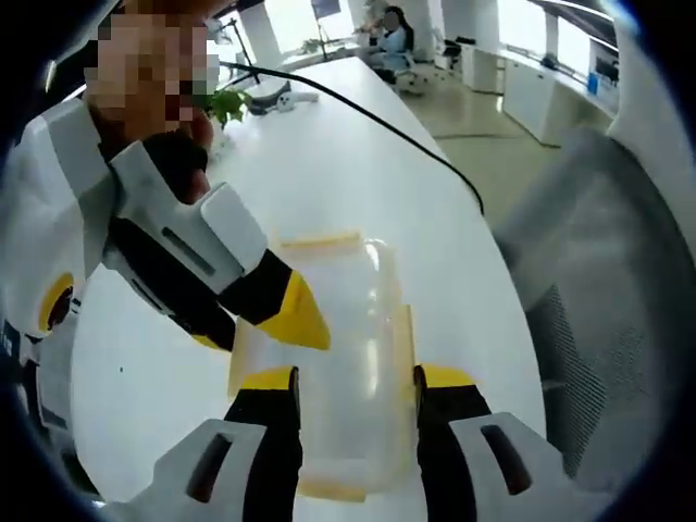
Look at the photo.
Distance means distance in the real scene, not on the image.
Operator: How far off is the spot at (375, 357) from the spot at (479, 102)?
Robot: roughly 327.7 centimetres
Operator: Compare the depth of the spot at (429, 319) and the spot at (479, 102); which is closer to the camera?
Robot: the spot at (429, 319)
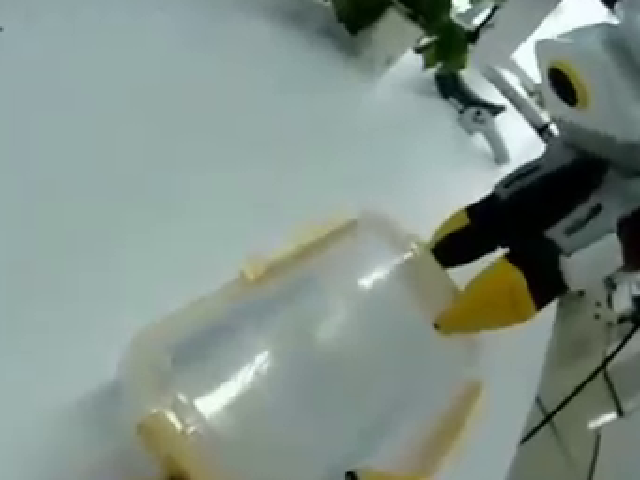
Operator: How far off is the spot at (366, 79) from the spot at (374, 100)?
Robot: roughly 6.5 centimetres
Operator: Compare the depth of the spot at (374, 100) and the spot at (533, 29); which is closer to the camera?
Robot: the spot at (374, 100)
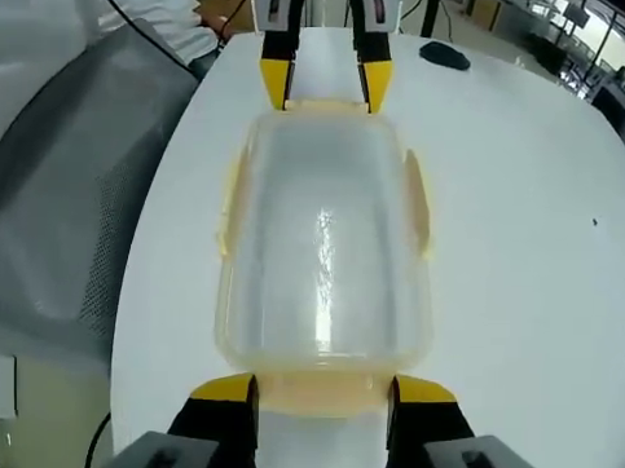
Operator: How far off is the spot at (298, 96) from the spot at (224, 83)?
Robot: roughly 12.9 centimetres
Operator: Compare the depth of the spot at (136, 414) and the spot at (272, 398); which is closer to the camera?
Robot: the spot at (272, 398)
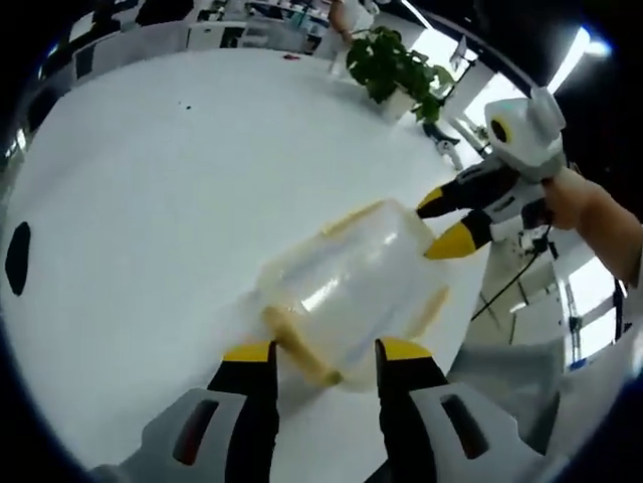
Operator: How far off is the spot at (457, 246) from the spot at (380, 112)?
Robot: roughly 58.2 centimetres
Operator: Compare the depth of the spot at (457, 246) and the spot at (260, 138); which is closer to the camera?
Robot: the spot at (457, 246)
